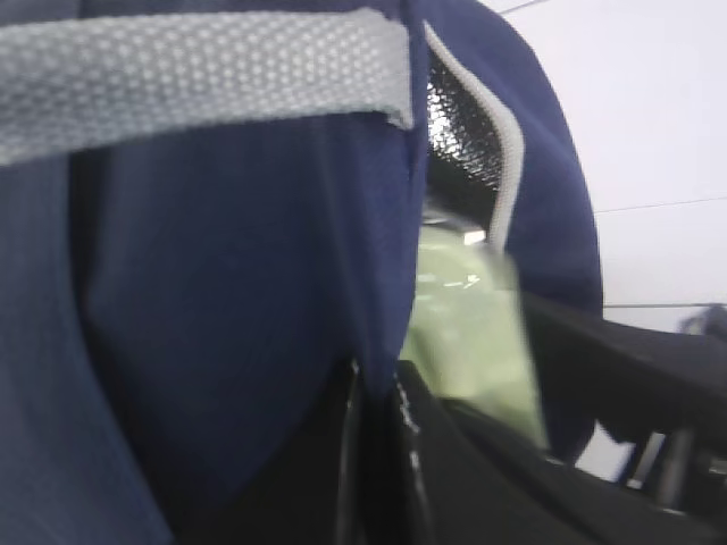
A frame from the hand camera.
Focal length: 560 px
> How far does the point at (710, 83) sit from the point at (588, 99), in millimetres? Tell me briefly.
Best guess: 135 millimetres.
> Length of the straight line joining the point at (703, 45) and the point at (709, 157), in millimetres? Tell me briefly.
Somewhere around 179 millimetres.
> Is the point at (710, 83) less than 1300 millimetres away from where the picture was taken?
yes
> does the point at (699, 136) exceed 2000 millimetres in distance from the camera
no
